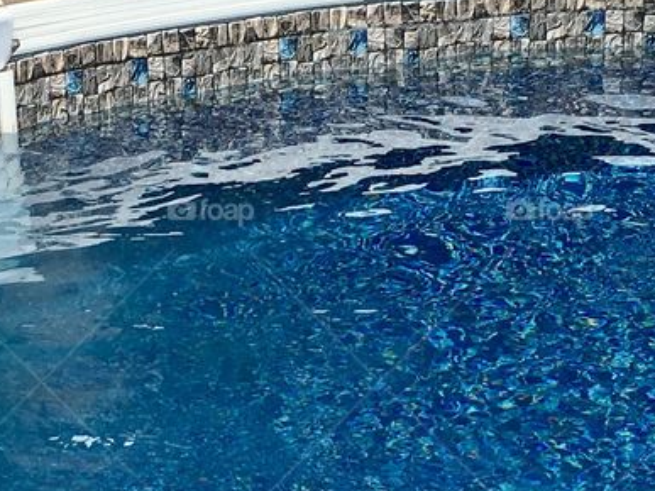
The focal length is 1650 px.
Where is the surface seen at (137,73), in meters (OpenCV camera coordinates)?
(-0.89, -0.81, 7.77)

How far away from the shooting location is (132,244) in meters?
6.42

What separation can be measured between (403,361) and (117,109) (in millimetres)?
2784

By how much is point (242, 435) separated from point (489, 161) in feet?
8.22

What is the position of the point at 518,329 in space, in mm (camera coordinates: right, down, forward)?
(657, 291, 5771)

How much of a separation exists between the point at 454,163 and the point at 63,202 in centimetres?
169

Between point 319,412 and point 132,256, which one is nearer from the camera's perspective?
point 319,412

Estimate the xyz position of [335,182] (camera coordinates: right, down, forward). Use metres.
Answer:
(0.03, -0.27, 7.01)

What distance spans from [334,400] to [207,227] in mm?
1500

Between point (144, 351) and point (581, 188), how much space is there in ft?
7.20

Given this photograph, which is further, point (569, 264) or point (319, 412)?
point (569, 264)

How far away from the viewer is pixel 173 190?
690 centimetres

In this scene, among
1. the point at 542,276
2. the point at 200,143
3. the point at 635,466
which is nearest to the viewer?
the point at 635,466

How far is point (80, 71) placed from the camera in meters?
7.60

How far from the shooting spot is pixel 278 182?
23.0 ft

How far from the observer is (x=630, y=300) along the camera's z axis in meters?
6.00

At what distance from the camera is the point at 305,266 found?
6282mm

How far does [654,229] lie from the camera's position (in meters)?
6.58

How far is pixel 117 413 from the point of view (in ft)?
17.1

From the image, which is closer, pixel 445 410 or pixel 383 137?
pixel 445 410

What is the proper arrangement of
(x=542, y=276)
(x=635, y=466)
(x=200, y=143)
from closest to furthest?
(x=635, y=466) → (x=542, y=276) → (x=200, y=143)

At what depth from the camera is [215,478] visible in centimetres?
486

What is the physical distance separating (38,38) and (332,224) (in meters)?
1.80
